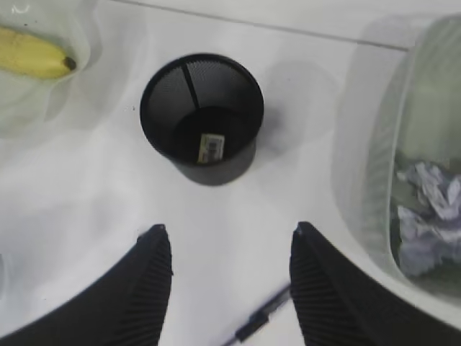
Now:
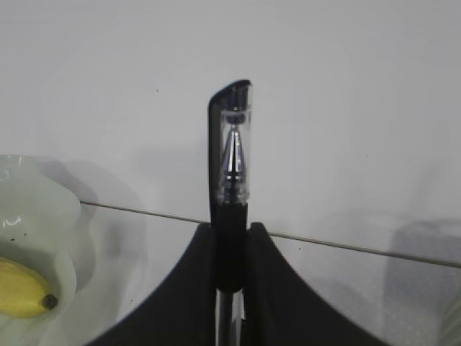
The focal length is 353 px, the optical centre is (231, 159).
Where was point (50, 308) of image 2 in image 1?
[71, 69]
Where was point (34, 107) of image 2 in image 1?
out of view
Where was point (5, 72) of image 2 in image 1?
out of view
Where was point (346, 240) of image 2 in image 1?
[324, 30]
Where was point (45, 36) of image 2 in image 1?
out of view
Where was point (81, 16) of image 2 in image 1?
out of view
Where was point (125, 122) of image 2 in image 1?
out of view
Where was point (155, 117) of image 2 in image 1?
out of view
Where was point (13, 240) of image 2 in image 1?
[26, 25]
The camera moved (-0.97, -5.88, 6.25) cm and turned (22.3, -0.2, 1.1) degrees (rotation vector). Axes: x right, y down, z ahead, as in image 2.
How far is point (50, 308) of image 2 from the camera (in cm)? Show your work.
Match in image 1: (71, 69)
Lens distortion: small
Corrected for the turn = (71, 69) rotated by (-22.3, 0.2, -1.1) degrees = (75, 212)
Parallax in y = 212 − 308 = -96 px
Pixels from centre = 212 − 159 = 53 px
Depth = (focal length × move down − pixels from centre × move ahead) / parallax = (353 × (-5.88) − 53 × 6.25) / (-96) = (-2075.64 − 331.25) / (-96) = -2406.89 / (-96) = 25.1 cm
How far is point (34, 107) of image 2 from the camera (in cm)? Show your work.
Match in image 1: out of view, so can't triangulate
Depth by eye ≈ 44.1 cm
